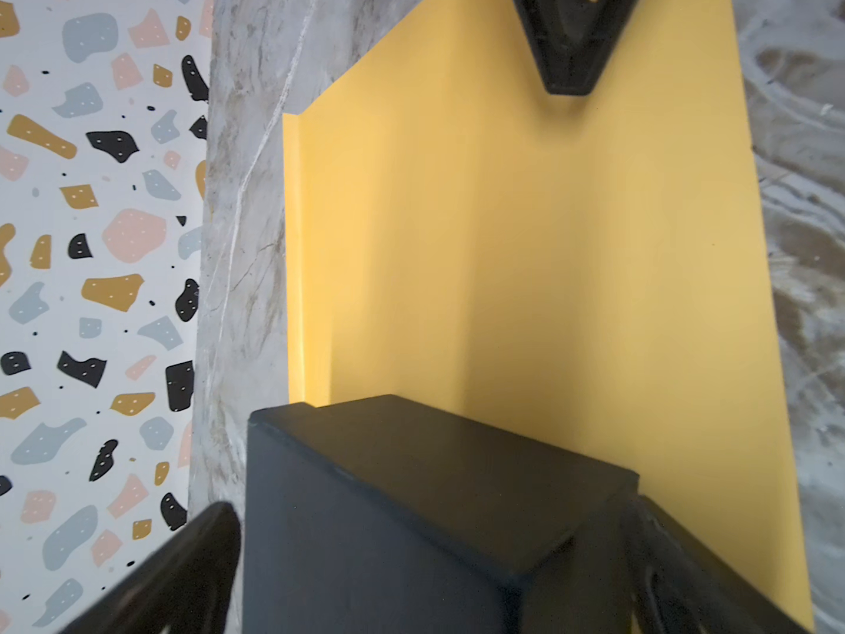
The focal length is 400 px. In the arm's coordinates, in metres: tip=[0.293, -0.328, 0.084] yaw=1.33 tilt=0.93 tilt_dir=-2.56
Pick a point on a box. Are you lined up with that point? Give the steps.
Box: at (423, 478)
Where the gripper would land if lowered vertically: (431, 519)
Gap right in the image ≈ -0.011 m
Gap up in the image ≈ 0.004 m
Image right, in the arm's axes = (cos(yaw), sin(yaw)) = (cos(1.33), sin(1.33)) = (0.238, 0.971)
Image up, in the arm's axes = (-sin(yaw), cos(yaw)) = (-0.971, 0.238)
Move = gap right × image right + gap up × image up = -0.011 × (0.238, 0.971) + 0.004 × (-0.971, 0.238) = (-0.007, -0.010) m
Goal = tip + move = (0.293, -0.328) + (-0.007, -0.010) = (0.286, -0.338) m
Length of the move = √((-0.007)² + (-0.010)²) = 0.012 m
Lined up (within 0.02 m)? 0.012 < 0.02, so yes
